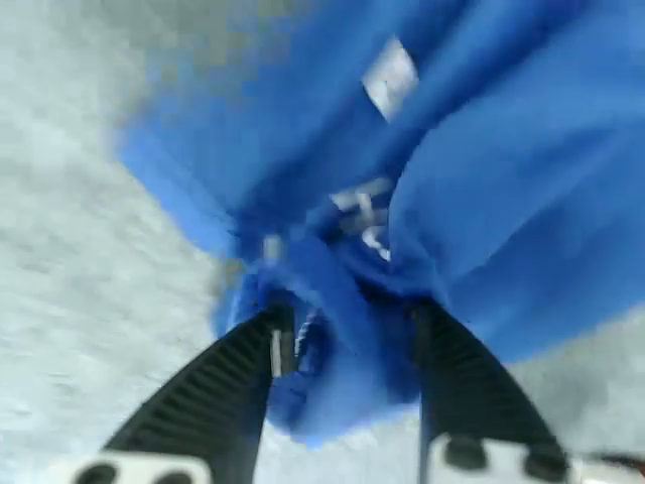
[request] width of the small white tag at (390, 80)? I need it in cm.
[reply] 1.2 cm
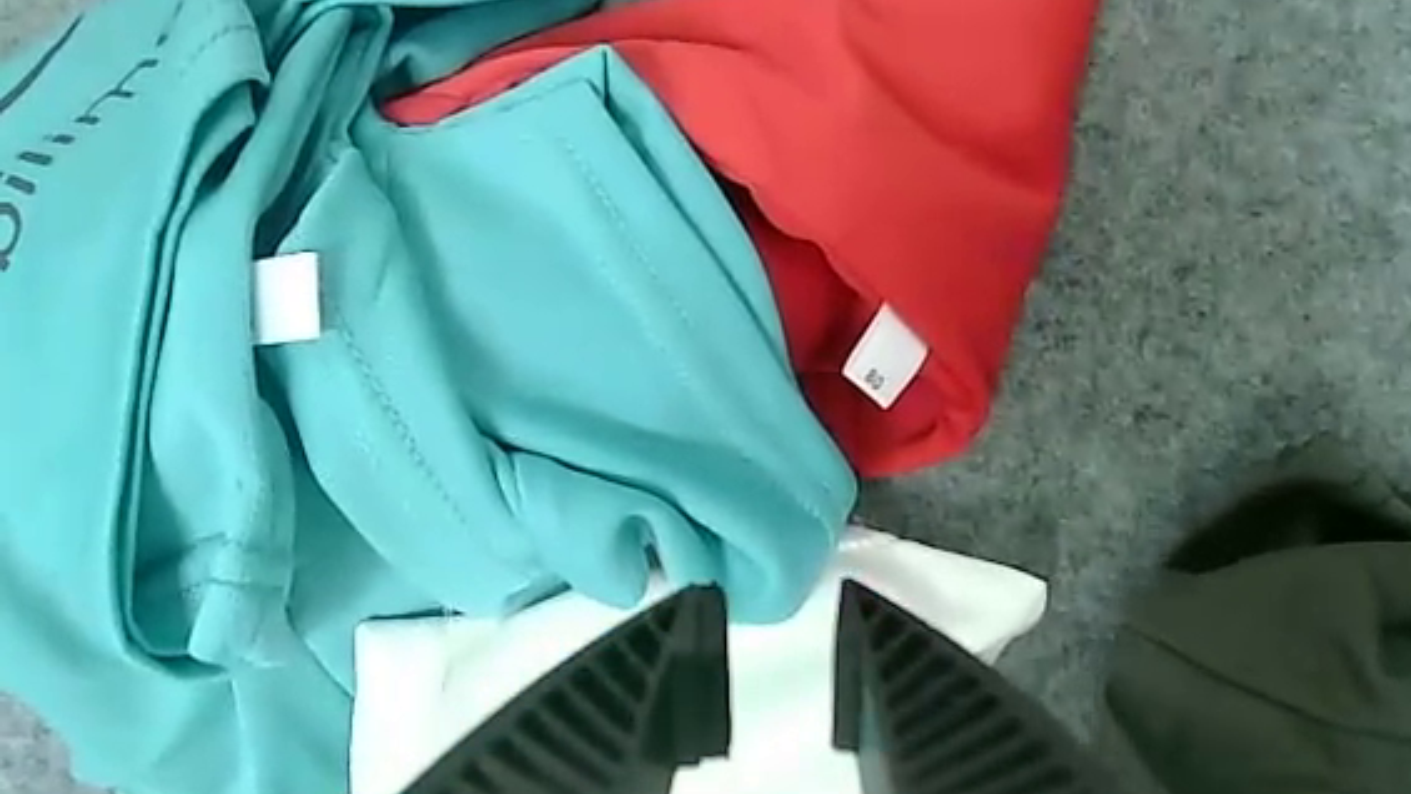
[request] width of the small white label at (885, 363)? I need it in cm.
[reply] 1.1 cm
